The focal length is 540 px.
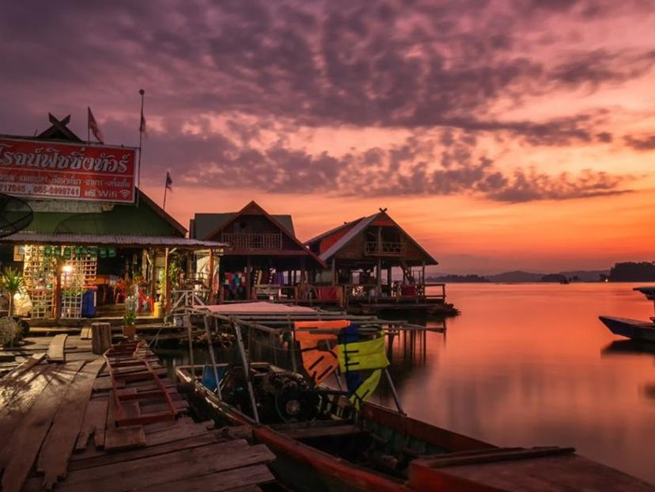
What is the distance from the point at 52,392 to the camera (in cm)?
955

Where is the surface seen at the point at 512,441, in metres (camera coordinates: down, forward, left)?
(5.01, 13.83, -4.74)

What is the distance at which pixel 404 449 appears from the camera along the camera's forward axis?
7.83 metres

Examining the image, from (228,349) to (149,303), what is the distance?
4.13 metres

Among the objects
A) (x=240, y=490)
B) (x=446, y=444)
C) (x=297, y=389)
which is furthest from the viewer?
(x=297, y=389)

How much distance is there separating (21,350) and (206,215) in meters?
29.3

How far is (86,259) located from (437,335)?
22.8 meters

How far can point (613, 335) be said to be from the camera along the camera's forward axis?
130 feet

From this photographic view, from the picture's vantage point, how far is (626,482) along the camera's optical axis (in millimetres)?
4270

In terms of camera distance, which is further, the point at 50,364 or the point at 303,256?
the point at 303,256

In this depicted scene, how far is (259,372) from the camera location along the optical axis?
1230 centimetres

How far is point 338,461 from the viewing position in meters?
6.40

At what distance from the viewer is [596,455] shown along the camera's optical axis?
12867 millimetres

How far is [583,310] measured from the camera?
2879 inches

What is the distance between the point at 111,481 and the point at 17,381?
6.22 metres

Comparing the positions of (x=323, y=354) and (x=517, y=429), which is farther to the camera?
(x=517, y=429)

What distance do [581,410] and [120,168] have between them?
68.7ft

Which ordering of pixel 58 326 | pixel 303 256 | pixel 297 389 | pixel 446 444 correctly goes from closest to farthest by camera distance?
1. pixel 446 444
2. pixel 297 389
3. pixel 58 326
4. pixel 303 256

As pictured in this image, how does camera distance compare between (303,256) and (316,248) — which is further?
(316,248)

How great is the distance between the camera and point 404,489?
16.6 ft

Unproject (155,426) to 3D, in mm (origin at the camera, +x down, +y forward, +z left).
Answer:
(2512, 7512, 2396)

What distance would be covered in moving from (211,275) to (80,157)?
7.95 metres

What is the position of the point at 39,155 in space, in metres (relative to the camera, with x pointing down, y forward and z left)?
(-3.95, 23.62, 12.63)
